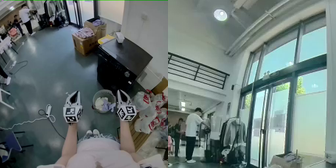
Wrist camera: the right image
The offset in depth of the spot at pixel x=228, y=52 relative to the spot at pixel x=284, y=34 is 212 centimetres.
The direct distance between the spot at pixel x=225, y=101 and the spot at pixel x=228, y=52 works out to 242 centimetres.
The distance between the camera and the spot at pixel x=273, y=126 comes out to 266 centimetres.
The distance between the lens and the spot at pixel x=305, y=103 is 205 centimetres.
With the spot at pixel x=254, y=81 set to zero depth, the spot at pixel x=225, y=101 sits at 118 centimetres.
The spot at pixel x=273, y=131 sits 260 centimetres from the camera.
